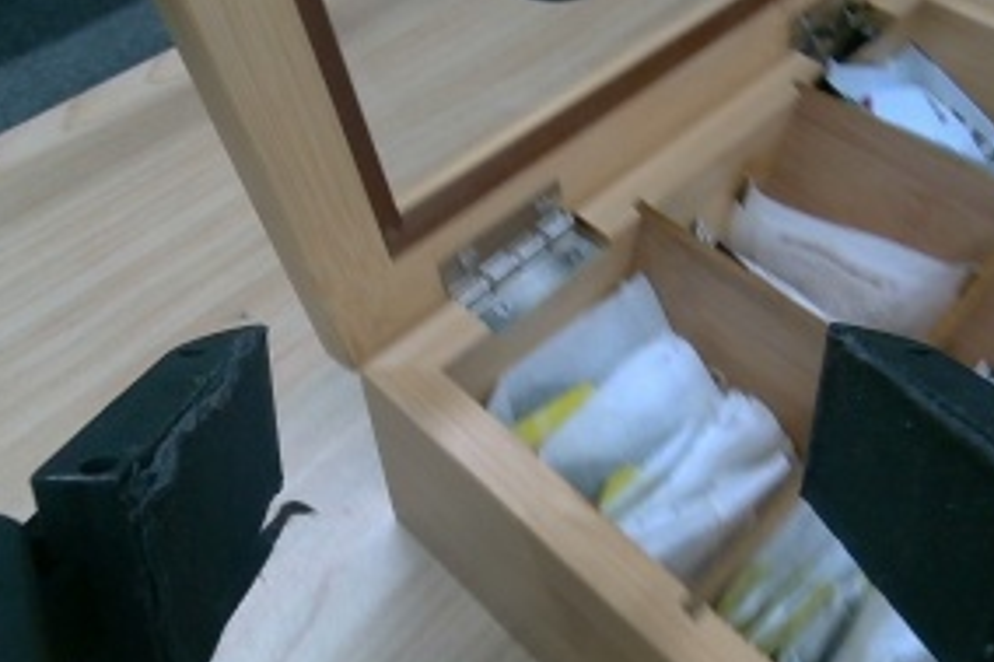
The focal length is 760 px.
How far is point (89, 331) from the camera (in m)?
0.258
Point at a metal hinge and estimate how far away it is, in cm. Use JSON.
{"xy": [516, 264], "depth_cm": 17.6}
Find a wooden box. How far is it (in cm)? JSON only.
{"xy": [631, 96], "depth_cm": 18.8}
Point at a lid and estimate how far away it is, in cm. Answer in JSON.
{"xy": [425, 96], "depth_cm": 32.9}
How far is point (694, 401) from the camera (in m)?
0.188
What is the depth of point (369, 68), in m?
0.341
